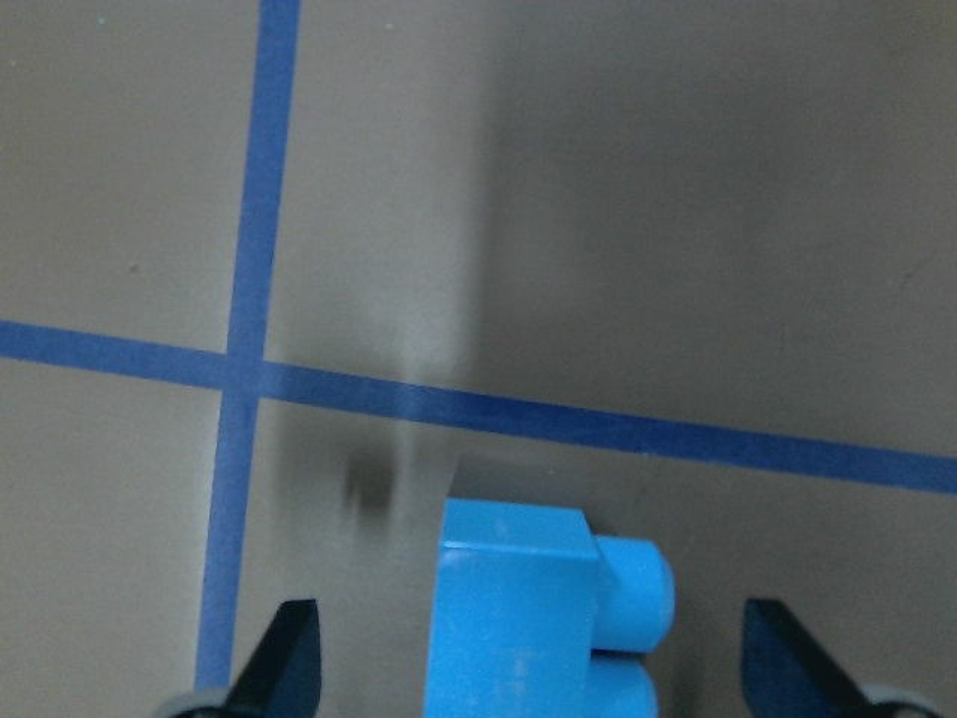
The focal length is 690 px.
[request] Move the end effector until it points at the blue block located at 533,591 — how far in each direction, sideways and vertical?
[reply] Left: 0.0in, then up: 0.2in
